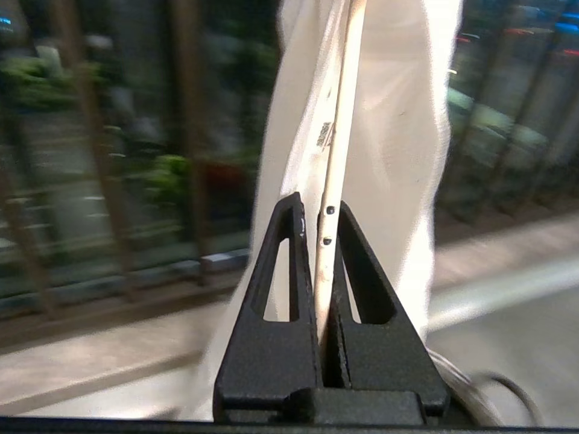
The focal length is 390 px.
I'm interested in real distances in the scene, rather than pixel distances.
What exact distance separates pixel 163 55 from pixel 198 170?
0.17m

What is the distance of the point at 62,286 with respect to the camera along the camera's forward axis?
2.067 ft

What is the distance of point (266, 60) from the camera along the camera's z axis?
1.713 ft

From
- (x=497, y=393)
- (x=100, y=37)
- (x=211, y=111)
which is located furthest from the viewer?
(x=497, y=393)

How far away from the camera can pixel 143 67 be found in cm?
46.6

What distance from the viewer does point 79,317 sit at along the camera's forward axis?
64.8 centimetres

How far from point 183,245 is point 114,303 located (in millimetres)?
162

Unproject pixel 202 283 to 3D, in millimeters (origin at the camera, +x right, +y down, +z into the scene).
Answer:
(-162, 122, 718)

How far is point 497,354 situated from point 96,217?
1025 millimetres

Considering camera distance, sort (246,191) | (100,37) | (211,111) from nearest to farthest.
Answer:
(100,37)
(211,111)
(246,191)

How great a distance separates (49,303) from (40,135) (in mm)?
292

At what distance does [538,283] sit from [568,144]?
1.346ft

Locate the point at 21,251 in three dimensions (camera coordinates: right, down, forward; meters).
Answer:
(-0.387, 0.050, 0.547)

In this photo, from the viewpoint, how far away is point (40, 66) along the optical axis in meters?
0.42

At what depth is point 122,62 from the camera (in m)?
0.45

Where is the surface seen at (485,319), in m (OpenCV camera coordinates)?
(0.548, 0.288, 1.113)

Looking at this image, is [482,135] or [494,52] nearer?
[494,52]

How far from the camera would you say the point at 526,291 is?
112.6 cm

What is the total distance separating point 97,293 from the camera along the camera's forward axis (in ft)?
2.20

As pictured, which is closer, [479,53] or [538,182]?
[479,53]

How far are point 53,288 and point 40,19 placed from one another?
0.41 meters

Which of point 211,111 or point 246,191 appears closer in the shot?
point 211,111

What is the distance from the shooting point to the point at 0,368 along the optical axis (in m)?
0.61
